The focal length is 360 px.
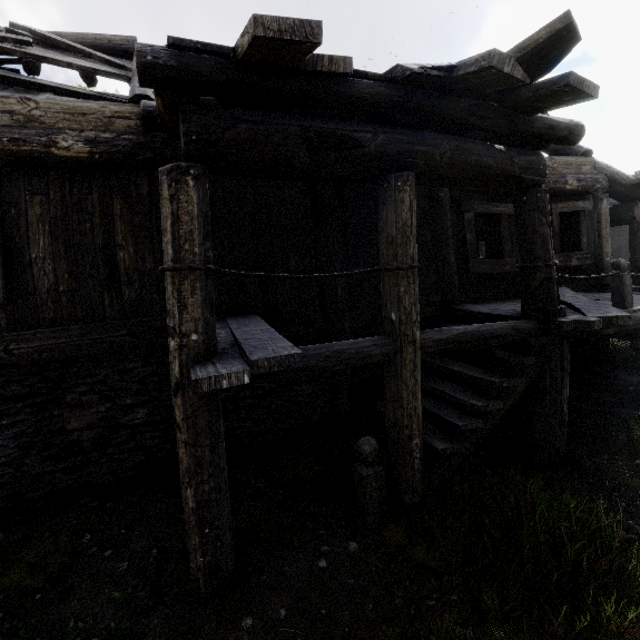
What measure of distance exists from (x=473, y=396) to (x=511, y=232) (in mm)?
4566

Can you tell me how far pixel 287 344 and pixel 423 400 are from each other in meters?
2.74

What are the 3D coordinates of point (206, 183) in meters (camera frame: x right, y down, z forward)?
(-1.03, -1.24, 3.34)

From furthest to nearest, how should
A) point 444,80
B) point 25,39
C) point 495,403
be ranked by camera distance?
point 25,39 > point 495,403 > point 444,80

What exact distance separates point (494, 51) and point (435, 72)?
1.77ft

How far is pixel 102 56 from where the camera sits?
7.04 meters

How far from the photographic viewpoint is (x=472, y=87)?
3596mm

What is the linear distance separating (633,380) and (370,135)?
8.37m

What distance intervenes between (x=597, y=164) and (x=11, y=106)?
11031 millimetres

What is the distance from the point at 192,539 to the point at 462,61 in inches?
204

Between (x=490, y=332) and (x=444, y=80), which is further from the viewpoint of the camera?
(x=490, y=332)

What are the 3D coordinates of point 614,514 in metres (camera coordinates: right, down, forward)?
(3.45, 2.28, 3.97)

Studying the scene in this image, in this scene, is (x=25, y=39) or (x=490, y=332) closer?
(x=490, y=332)

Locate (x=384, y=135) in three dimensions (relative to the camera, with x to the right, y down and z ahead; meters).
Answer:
(0.69, -1.92, 3.76)

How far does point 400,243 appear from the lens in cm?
395

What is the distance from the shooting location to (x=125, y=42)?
8.39m

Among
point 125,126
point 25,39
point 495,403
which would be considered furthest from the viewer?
point 25,39

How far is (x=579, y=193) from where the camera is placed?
8093 millimetres

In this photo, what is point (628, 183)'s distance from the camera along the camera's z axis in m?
8.72

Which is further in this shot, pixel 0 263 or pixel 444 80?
pixel 0 263

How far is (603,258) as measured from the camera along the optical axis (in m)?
8.44

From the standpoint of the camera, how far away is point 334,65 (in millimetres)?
3155

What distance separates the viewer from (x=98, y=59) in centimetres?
701
